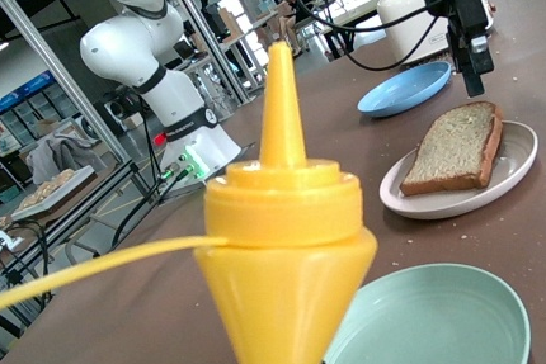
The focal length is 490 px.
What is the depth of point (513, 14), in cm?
114.5
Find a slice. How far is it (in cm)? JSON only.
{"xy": [457, 152], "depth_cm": 60.9}
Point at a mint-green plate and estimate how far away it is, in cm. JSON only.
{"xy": [428, 353], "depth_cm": 39.6}
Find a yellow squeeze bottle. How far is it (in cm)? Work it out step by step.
Location: (291, 268)
Edges: (215, 297), (374, 253)
Size in pixels = sqrt((374 - 215)^2 + (297 - 253)^2) = 165 px
Real size ≈ 3.9 cm
Depth = focal length * real size / size in pixels = 490 * 3.9 / 165 = 11.6 cm
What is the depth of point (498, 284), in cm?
39.4
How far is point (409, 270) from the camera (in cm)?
46.2
